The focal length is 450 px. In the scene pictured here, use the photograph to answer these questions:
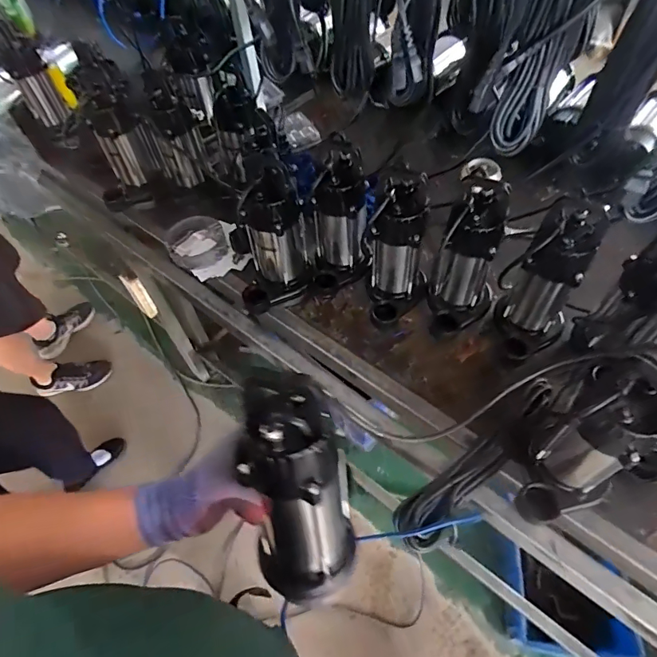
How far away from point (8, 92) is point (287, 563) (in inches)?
56.72

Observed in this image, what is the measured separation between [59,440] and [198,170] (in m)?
0.75

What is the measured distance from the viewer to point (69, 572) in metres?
0.42

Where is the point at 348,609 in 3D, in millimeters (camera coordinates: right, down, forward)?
(58, 803, 1277)

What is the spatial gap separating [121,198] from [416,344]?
782 mm

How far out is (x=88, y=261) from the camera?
1.76 metres

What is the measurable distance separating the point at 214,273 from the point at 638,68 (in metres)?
0.82

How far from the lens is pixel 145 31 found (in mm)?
1475

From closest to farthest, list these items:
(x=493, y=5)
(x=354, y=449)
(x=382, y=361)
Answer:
(x=493, y=5), (x=382, y=361), (x=354, y=449)

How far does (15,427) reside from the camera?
3.461 ft

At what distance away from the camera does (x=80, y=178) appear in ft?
3.90

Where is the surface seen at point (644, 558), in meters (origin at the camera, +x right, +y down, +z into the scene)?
(0.459, 0.334, 0.649)

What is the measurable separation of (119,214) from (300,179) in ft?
1.53

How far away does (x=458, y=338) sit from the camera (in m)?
0.87

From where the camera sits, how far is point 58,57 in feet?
4.57

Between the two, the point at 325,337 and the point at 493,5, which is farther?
the point at 325,337

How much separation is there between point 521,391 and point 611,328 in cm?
17.0

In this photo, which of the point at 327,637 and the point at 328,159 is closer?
the point at 328,159

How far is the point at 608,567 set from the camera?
0.65 m

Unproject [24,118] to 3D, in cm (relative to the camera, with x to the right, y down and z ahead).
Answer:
(-86.8, -59.9, 127.5)

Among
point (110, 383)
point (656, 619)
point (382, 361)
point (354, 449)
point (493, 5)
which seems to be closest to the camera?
point (493, 5)

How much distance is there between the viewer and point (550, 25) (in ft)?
1.71
